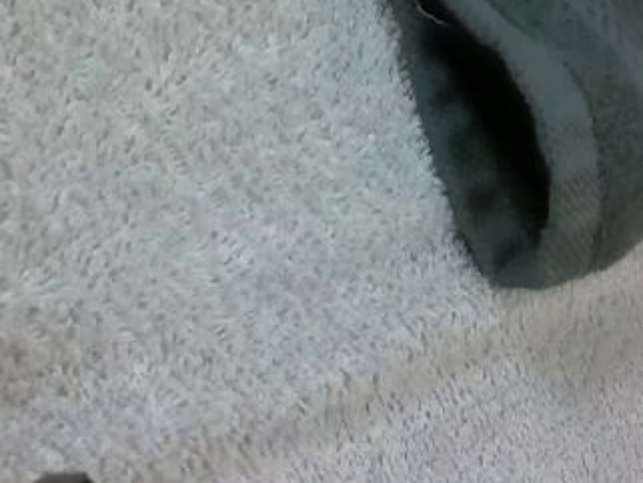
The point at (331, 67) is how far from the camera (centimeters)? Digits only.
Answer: 27.2
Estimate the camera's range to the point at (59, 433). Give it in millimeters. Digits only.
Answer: 228
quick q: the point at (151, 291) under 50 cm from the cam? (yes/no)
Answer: yes
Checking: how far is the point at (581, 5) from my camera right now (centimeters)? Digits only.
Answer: 29.5
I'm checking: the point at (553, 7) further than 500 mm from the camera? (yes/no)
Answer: no
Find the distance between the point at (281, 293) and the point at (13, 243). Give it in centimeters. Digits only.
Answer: 5.8
